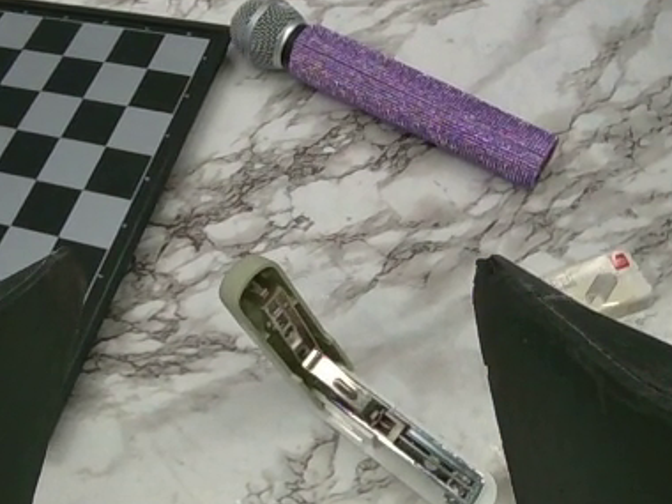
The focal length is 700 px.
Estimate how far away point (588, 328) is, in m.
0.10
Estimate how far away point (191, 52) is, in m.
0.51
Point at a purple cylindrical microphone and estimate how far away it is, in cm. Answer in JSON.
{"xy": [428, 108], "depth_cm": 44.0}
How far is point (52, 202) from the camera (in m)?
0.45
